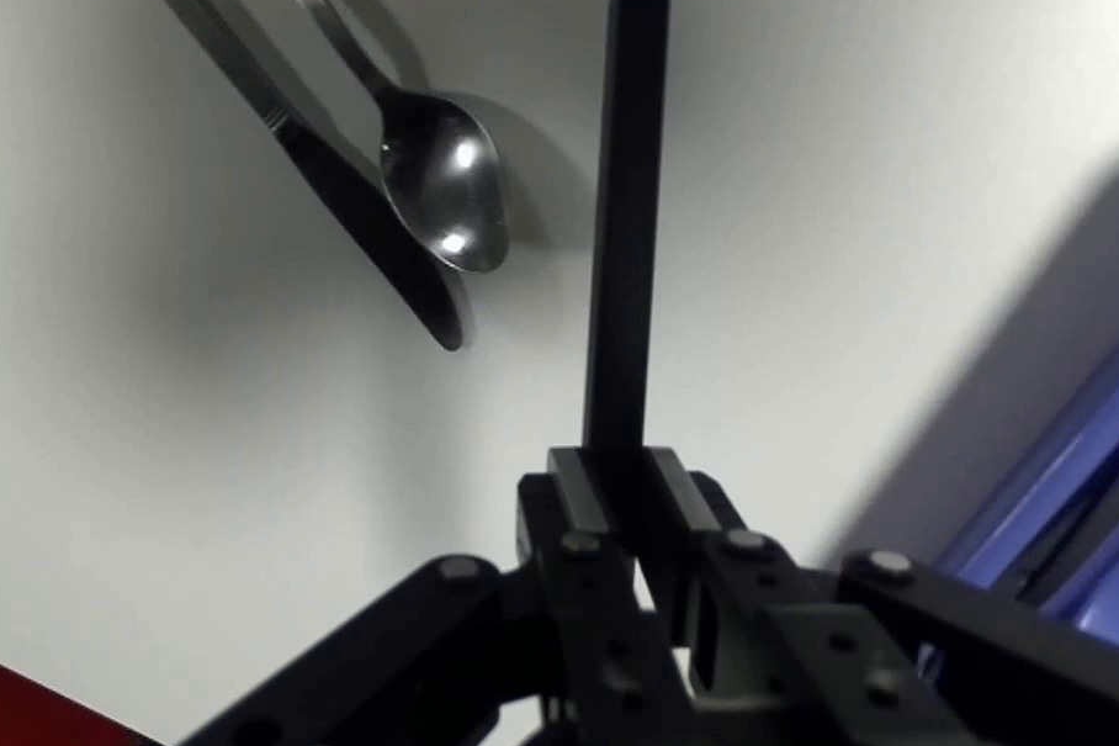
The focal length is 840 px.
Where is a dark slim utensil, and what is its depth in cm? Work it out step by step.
Pixel: (629, 217)
Edges: (595, 236), (655, 240)
Size in the image = sqrt((655 - 595)^2 + (240 - 236)^2) = 60 px
Physical size: about 1.1 cm
Distance from the camera = focal length * physical size / size in the image = 840 * 1.1 / 60 = 15.4 cm
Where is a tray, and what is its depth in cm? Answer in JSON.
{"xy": [1069, 461], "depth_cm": 23.6}
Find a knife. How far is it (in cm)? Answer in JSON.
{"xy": [371, 221], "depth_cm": 29.6}
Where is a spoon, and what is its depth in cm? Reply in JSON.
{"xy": [439, 178], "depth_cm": 26.9}
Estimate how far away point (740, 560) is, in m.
0.122
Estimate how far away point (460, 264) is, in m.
0.273
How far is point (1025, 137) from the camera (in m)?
0.238
